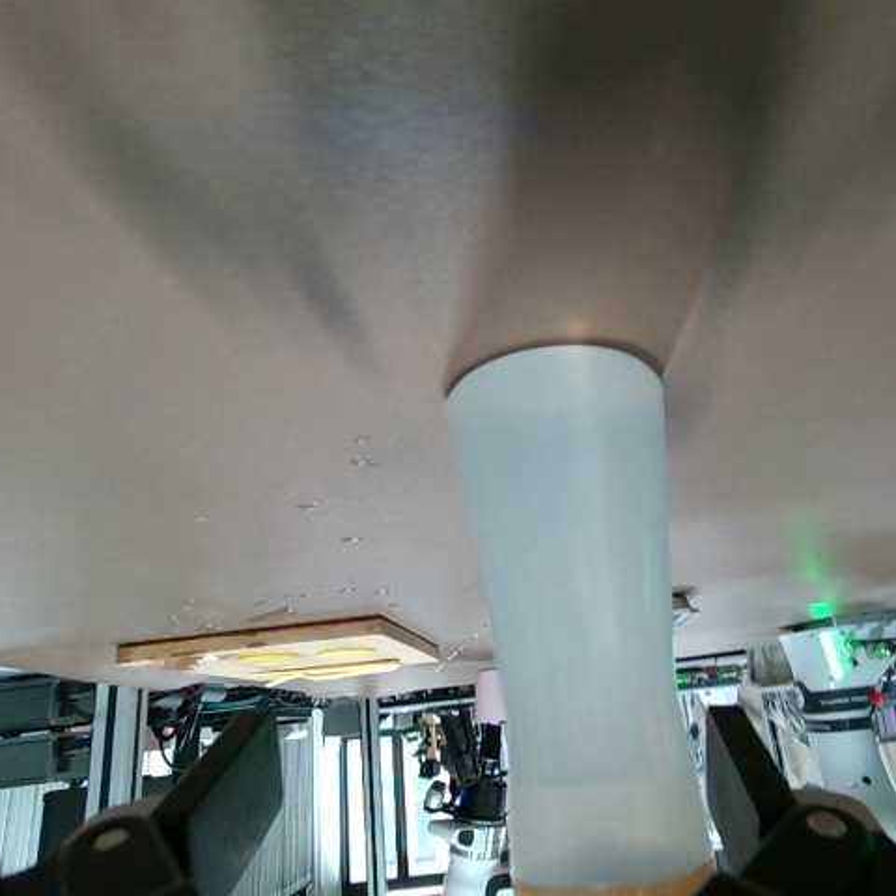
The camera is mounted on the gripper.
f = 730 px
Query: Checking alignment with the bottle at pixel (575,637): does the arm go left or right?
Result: right
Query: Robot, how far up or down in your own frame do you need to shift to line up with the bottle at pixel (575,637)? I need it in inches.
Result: up: 0.3 inches
